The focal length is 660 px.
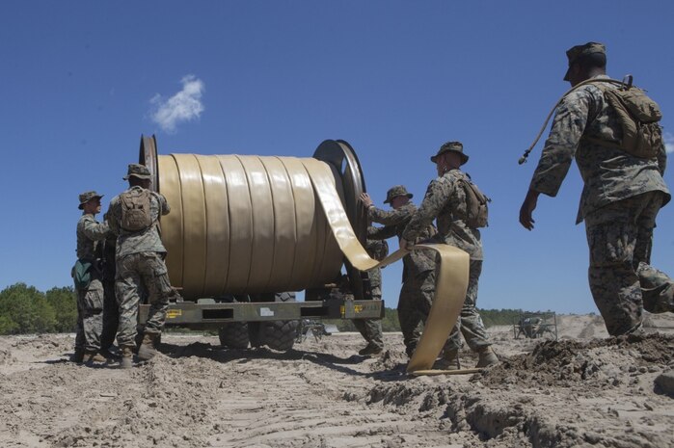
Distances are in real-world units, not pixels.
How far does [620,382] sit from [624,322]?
3.13 feet

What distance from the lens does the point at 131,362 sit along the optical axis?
258 inches

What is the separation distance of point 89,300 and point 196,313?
123 cm

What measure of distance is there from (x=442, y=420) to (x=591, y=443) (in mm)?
1152

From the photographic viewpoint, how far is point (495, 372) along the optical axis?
427cm

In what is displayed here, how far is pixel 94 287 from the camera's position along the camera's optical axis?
729 centimetres

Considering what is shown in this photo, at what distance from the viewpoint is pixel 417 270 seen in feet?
22.2

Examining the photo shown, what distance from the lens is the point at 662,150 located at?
452 cm

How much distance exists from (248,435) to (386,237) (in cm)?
462

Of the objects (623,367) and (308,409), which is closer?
(623,367)

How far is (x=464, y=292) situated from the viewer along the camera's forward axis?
5148mm

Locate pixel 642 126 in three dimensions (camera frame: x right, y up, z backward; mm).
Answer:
(1991, 634, -4320)

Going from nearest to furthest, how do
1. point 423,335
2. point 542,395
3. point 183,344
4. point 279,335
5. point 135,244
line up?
point 542,395, point 423,335, point 135,244, point 279,335, point 183,344

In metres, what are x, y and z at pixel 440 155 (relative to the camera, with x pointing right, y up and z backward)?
(0.97, 0.64, -6.22)

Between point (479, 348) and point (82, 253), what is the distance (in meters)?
4.47

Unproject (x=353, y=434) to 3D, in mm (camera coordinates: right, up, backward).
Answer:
(83, -1062, -3352)

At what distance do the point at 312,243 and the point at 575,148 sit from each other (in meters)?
4.01

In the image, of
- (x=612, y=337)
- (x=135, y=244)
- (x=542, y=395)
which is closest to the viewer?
(x=542, y=395)

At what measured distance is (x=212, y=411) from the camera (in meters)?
4.45

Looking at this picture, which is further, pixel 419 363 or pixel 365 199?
pixel 365 199

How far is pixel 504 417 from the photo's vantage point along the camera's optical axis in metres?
2.93

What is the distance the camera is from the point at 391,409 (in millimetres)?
3986
